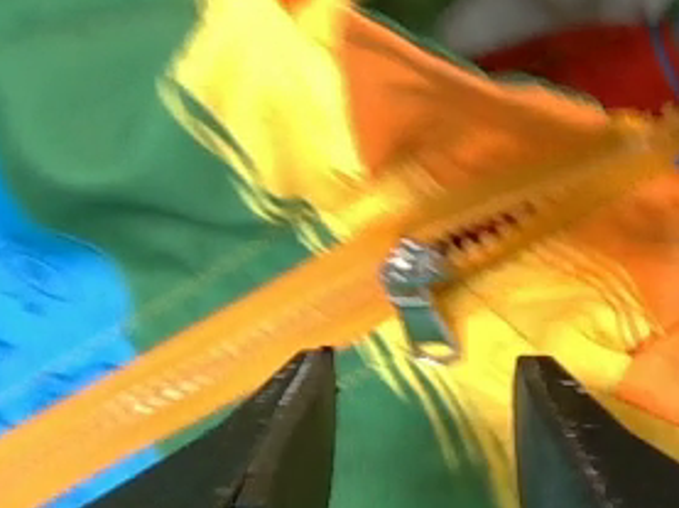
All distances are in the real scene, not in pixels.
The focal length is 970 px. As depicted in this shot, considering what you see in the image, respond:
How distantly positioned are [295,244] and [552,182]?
0.158 feet

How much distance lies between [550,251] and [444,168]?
0.93 inches

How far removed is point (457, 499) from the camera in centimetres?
16.3

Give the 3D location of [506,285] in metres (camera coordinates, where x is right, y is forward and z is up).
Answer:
(0.028, 0.159, -0.005)

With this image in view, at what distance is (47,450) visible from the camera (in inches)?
7.92

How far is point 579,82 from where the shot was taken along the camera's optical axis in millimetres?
141

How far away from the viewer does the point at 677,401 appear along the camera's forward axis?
5.73 inches

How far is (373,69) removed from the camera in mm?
127

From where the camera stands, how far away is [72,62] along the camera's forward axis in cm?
17.1

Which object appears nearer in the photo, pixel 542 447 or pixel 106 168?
pixel 542 447

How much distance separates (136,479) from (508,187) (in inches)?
2.93

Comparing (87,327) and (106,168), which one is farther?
(87,327)

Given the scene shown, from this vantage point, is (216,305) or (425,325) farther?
(216,305)

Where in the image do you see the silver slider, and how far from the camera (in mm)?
(420,288), 157 mm

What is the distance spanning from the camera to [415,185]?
149mm

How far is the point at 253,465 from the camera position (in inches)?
3.89

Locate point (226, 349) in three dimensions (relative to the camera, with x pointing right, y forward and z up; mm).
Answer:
(-21, 183, -18)

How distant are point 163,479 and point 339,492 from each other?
3.17 inches
